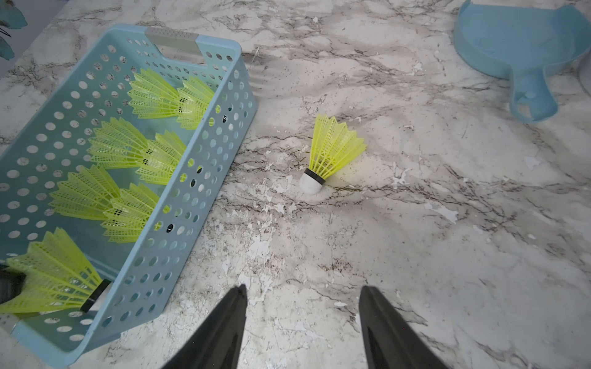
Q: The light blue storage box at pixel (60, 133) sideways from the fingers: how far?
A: 275 mm to the left
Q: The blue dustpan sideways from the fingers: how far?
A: 286 mm to the right
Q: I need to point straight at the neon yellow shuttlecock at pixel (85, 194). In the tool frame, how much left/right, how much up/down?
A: 237 mm to the left, 25 mm down
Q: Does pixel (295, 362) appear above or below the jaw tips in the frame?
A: Below
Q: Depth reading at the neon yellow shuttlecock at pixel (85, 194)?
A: Approximately 229 mm
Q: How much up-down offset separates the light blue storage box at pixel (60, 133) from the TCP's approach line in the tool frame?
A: 29 mm up
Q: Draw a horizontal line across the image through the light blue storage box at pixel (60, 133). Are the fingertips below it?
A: Yes
